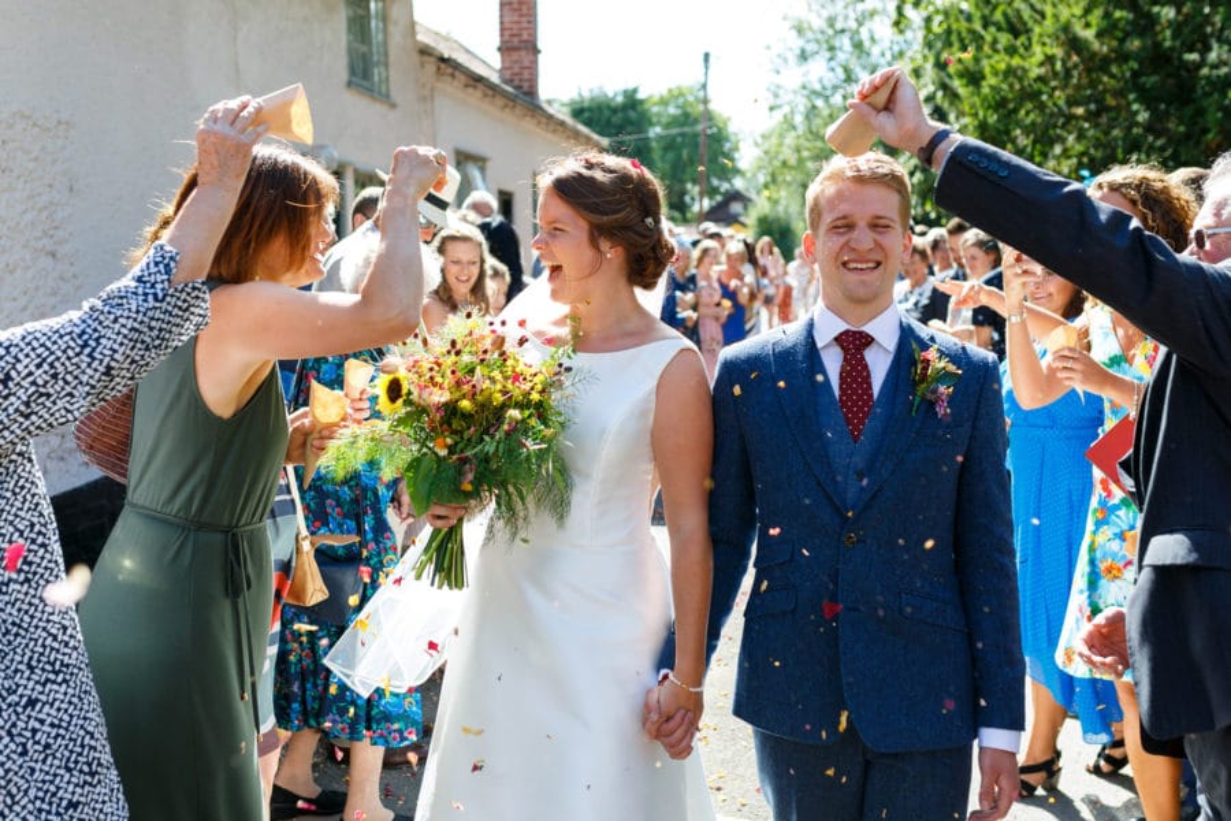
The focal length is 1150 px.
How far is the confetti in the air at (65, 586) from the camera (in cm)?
213.7
